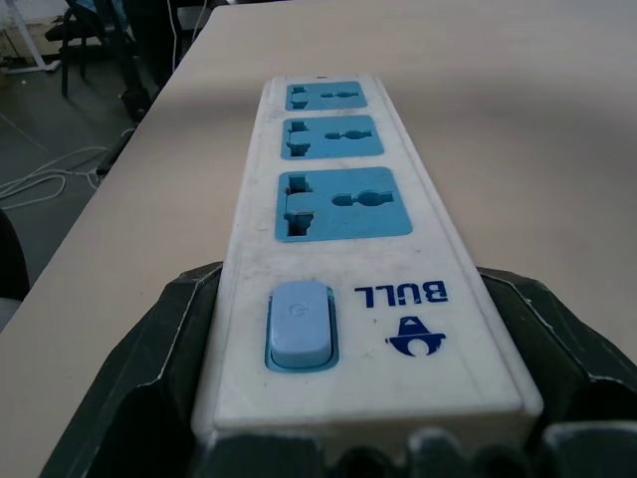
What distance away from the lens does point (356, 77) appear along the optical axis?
0.187 metres

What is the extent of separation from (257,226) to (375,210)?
1.19 inches

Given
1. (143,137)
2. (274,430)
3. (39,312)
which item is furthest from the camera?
(143,137)

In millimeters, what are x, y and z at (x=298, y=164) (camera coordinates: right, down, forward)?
(-5, -23, 123)

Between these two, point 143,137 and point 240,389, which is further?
point 143,137

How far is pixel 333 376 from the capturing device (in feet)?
0.210

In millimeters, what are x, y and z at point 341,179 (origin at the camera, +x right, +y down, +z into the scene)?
(8, -17, 114)

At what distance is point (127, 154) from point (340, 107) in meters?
0.146

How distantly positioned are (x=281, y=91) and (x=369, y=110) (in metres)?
0.045

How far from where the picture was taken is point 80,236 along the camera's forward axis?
17.4 cm

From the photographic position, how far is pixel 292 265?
0.084m

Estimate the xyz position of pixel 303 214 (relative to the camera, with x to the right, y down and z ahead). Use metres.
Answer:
(-0.003, -0.006, 0.101)

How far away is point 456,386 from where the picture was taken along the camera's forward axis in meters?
0.062

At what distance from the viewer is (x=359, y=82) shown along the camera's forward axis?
18.2 cm

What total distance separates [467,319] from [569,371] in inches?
0.67

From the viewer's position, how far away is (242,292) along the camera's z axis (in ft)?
0.257

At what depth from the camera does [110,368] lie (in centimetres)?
6.0

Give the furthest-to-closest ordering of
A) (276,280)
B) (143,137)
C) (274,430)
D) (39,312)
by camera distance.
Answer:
1. (143,137)
2. (39,312)
3. (276,280)
4. (274,430)

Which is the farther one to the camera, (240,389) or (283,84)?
(283,84)

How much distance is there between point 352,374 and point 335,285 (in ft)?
0.064

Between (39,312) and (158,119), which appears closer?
(39,312)

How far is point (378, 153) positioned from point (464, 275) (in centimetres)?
5.9

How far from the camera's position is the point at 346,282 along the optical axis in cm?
7.9
